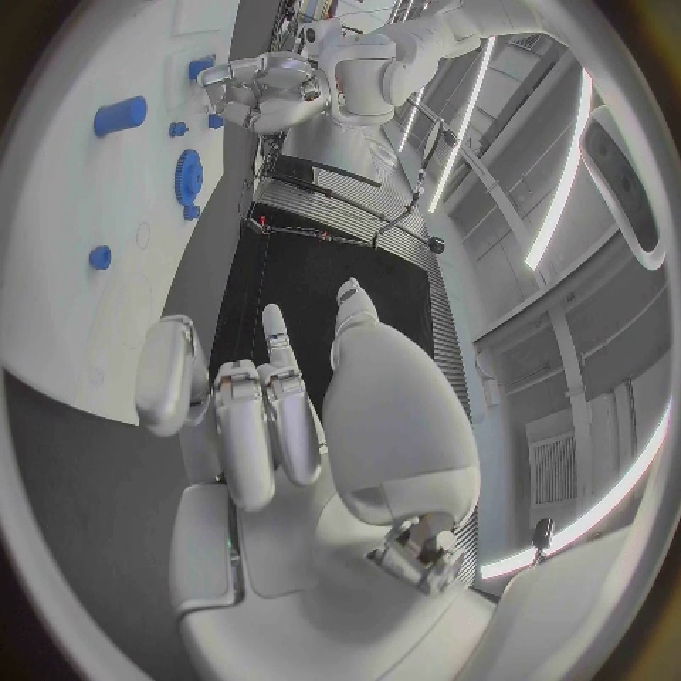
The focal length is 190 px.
z offset pixel column 406, row 318 from the gear at column 189, row 176 (feet) = 3.6
z offset pixel column 285, row 240 from pixel column 214, row 308 (feet) = 1.8
z offset pixel column 494, row 362 from pixel column 348, row 254 (feet) = 2.3
camera-to-pixel column 460, row 355 distance (feet) = 5.4
pixel column 484, row 222 camera range (feet) = 7.2
